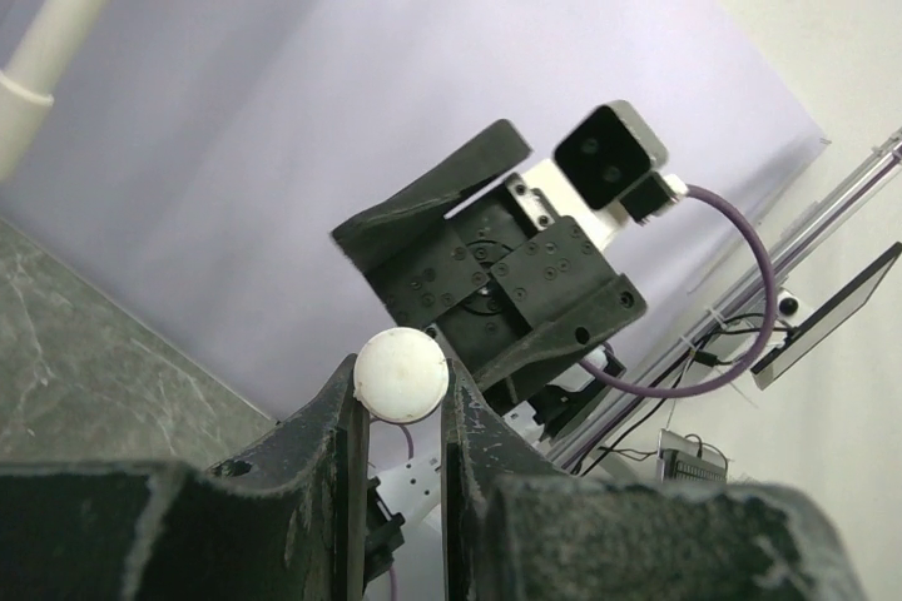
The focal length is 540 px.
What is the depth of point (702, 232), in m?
0.834
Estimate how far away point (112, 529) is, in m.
0.032
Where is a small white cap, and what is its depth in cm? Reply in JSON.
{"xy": [400, 368], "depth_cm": 10.7}
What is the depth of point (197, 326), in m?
0.835
